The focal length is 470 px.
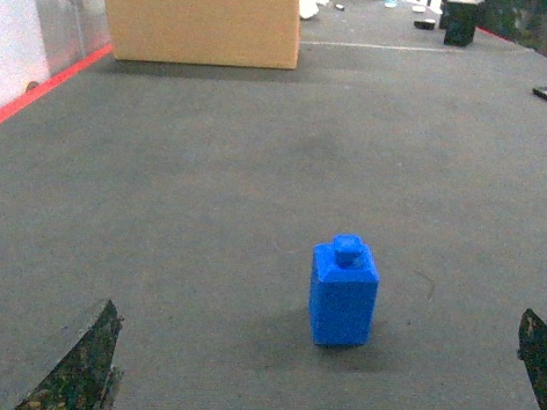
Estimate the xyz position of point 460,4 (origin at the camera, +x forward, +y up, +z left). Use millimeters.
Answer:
(1491, 642, -597)

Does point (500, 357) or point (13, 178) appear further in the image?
point (13, 178)

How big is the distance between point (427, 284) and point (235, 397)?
21.8 centimetres

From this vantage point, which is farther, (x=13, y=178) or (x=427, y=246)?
(x=13, y=178)

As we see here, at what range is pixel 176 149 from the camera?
0.721 m

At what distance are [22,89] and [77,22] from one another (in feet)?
1.087

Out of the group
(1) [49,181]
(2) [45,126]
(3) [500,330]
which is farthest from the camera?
(2) [45,126]

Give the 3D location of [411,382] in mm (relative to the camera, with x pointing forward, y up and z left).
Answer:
(349, -136, -105)

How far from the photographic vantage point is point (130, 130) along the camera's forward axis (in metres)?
0.788

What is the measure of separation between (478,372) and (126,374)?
271 millimetres

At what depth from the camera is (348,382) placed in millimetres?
348

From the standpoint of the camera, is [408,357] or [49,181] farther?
[49,181]

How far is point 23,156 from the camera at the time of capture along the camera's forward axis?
68.4cm

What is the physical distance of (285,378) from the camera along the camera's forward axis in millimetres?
352

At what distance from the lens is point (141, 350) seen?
37.2 cm

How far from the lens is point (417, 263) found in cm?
48.0

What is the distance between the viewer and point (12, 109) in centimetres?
86.3

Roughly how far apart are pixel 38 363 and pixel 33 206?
543 millimetres

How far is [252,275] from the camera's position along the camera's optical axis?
1.497ft

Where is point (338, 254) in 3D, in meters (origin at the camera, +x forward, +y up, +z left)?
(0.348, -0.037, -0.049)

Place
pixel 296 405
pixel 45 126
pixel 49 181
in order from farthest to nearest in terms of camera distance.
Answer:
pixel 45 126, pixel 49 181, pixel 296 405

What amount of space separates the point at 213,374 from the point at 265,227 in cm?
21.1

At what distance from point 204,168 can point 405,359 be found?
15.72 inches
